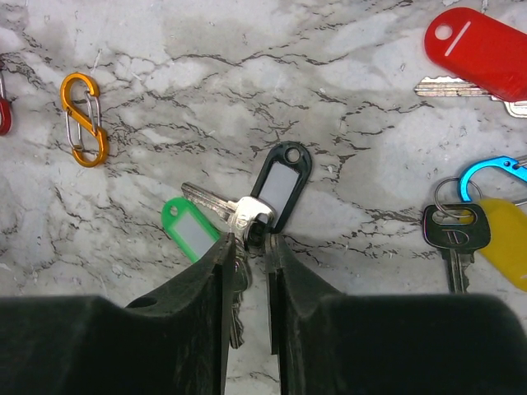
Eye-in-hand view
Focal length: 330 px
Which is the closer of the green-tagged key located at (x=189, y=228) and the blue clip to the gripper's fingertips?
The green-tagged key.
Looking at this image, is the yellow-tagged key located at (x=506, y=251) to the left of the gripper?
Nope.
Which direction on screen, down or up, brings the blue clip to the yellow-tagged key located at (x=506, y=251)?
Down.
